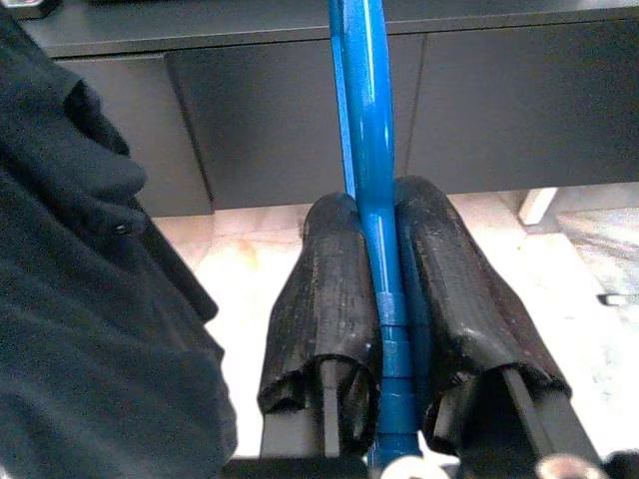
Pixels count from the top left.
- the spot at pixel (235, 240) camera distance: 44 inches
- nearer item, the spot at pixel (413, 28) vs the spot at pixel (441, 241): the spot at pixel (441, 241)
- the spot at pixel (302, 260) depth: 3 inches
